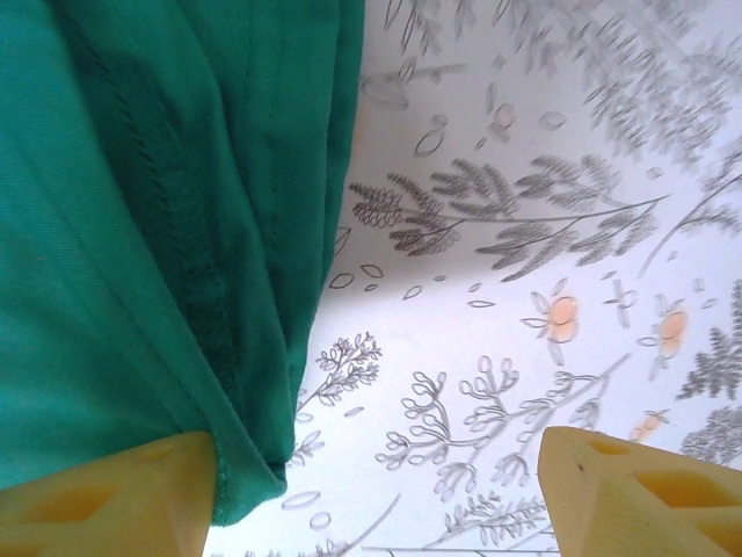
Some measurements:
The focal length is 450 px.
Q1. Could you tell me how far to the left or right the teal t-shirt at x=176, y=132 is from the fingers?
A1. left 4cm

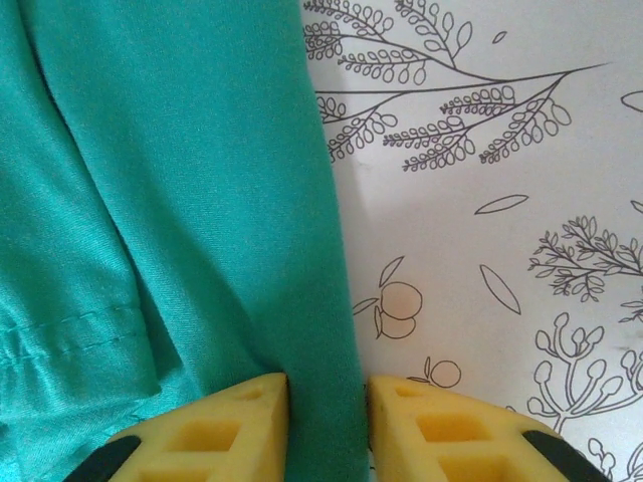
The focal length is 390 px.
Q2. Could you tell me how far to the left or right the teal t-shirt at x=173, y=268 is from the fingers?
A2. left 3cm

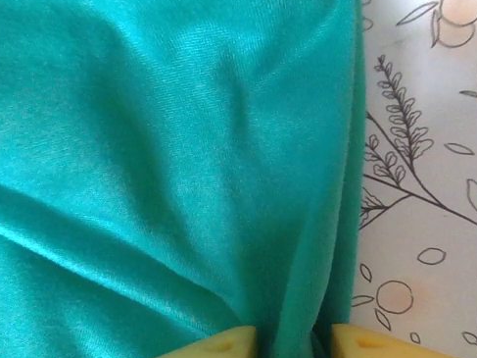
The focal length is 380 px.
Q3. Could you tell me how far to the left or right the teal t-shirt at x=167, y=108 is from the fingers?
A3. left 3cm

